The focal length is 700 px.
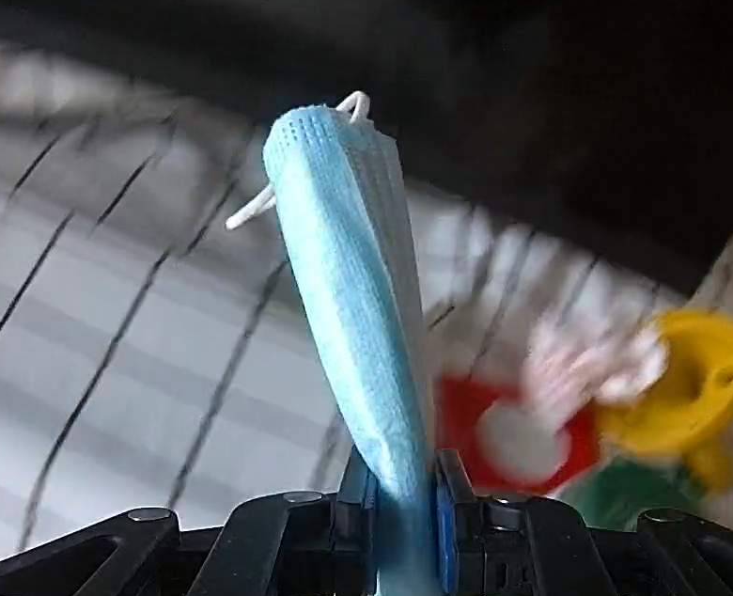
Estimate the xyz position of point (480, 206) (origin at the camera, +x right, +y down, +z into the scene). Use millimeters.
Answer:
(55, -45, 338)

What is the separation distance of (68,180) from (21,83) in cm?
7.1

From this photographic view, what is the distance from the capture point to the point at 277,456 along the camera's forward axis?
0.862 feet

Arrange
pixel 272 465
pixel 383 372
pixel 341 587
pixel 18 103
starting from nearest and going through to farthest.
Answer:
1. pixel 341 587
2. pixel 383 372
3. pixel 272 465
4. pixel 18 103

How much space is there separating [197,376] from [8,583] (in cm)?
20.3

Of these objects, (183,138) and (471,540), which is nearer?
(471,540)

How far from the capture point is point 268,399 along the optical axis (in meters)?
0.28

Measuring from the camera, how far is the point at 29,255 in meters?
0.28

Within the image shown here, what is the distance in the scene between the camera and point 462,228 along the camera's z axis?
1.346ft

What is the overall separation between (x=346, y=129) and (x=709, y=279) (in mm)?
361

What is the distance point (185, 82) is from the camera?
32.1 centimetres

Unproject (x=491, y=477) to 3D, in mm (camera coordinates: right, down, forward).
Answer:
(62, 89, 340)

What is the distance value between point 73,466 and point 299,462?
0.281ft

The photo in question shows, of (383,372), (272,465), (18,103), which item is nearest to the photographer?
(383,372)

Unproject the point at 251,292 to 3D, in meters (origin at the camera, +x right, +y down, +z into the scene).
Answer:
(-0.051, -0.002, 0.307)

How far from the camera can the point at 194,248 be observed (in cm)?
33.6

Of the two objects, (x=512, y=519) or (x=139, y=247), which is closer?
(x=512, y=519)

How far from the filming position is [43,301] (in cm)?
26.8

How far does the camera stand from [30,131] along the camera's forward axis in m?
0.34

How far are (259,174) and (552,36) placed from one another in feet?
0.64

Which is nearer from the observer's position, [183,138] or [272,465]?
[272,465]

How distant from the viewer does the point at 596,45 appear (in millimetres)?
279

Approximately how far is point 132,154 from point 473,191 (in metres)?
0.18
